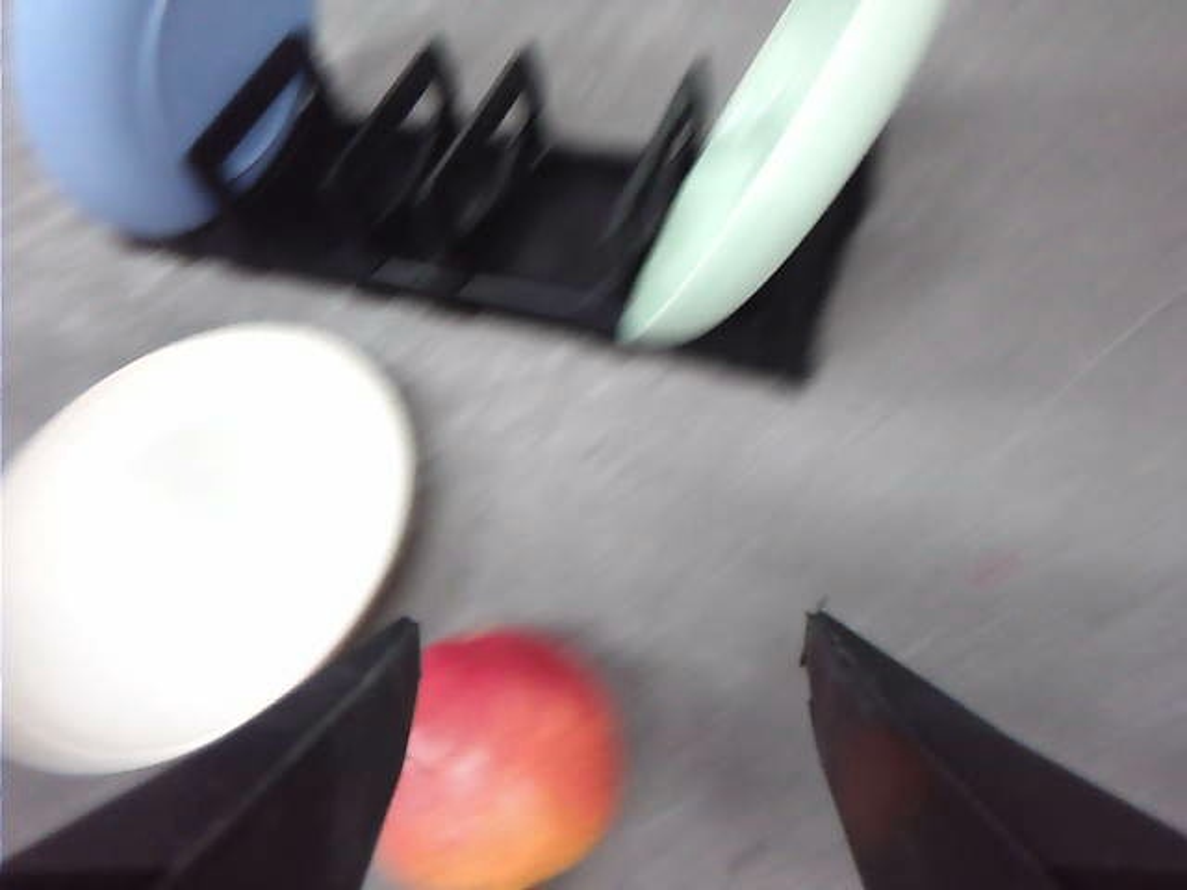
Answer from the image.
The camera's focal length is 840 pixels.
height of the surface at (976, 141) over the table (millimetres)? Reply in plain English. Its height is 0 millimeters.
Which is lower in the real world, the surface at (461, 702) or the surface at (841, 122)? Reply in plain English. It's the surface at (461, 702).
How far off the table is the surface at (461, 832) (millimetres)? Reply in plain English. Its height is 68 millimeters.
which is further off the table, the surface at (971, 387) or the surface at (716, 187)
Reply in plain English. The surface at (716, 187) is higher.
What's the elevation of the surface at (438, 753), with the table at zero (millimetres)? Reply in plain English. Its height is 74 millimeters.
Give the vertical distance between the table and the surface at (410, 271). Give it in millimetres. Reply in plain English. Its height is 18 millimeters.
